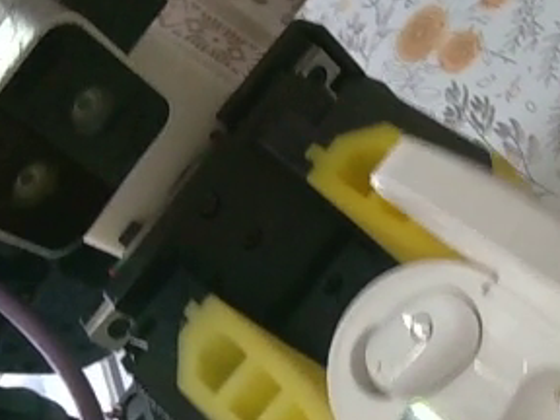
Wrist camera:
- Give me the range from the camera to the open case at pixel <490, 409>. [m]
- around 0.122m
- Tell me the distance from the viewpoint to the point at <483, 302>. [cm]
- around 12.9cm
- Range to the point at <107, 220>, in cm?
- around 18.8cm
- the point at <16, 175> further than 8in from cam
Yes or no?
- no
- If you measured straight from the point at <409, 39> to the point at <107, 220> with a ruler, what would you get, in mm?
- around 346mm
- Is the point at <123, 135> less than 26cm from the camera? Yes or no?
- yes
